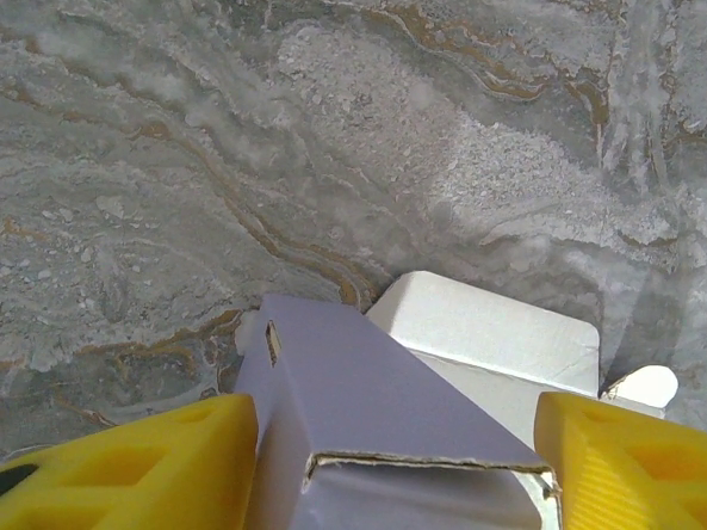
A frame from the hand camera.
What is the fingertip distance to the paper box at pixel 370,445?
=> 24 mm
